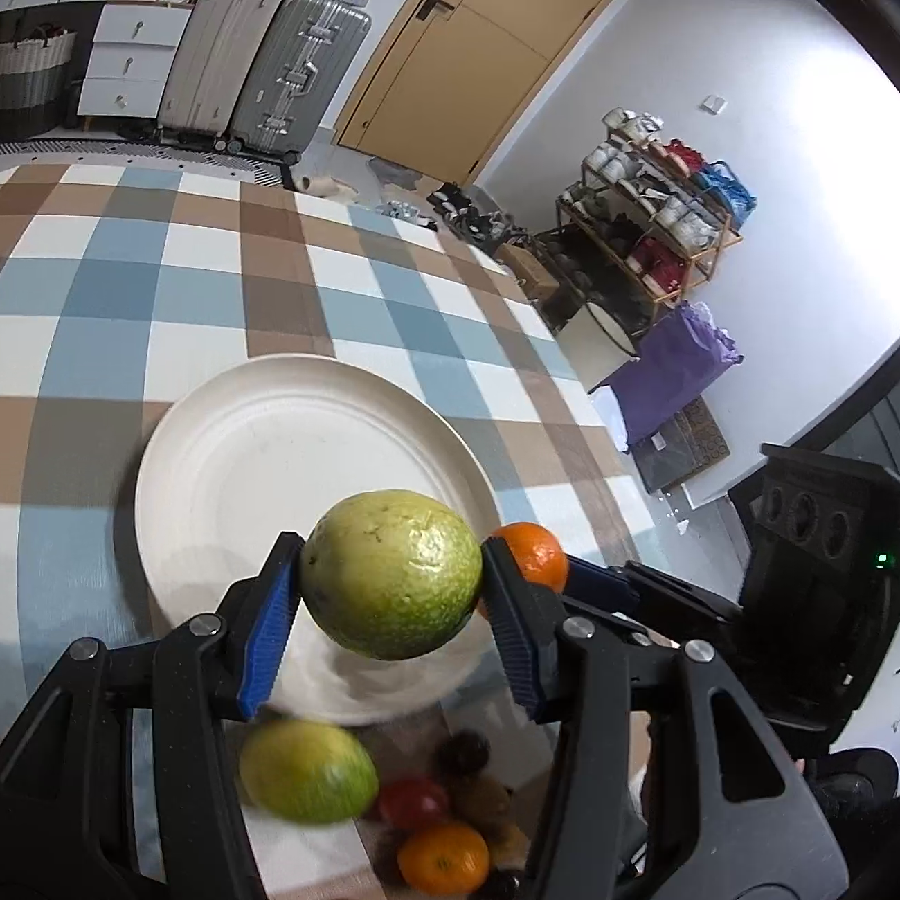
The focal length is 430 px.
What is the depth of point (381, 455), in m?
0.26
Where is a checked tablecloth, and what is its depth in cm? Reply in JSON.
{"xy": [57, 333], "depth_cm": 19.5}
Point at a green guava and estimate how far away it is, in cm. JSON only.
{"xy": [391, 583], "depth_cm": 9.1}
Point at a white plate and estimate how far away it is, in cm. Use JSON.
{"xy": [210, 485], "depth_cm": 19.6}
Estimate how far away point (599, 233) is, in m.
1.41
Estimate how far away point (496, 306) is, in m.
0.48
